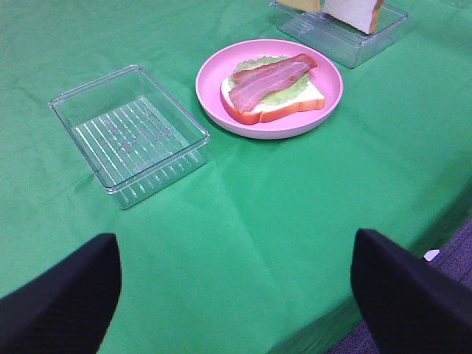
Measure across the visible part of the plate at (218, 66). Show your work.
Real size ≈ 20.7 cm
Edges: (195, 89), (342, 89)
Apparent size = 342 - 195 = 147 px
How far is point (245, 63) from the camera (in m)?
0.571
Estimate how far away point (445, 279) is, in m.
0.087
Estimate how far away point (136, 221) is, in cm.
41.4
